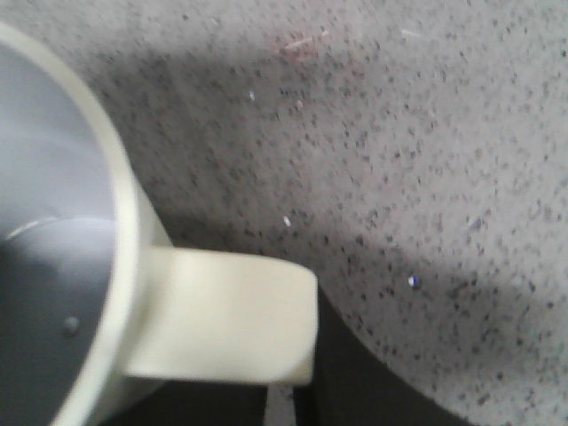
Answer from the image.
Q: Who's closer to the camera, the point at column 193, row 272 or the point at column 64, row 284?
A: the point at column 193, row 272
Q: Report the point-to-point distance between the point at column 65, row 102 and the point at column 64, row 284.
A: 8.7 cm
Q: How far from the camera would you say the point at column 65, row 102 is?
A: 9.8 cm
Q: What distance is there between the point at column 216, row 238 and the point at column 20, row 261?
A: 7.3 cm
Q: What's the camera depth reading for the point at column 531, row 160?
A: 16.0 cm
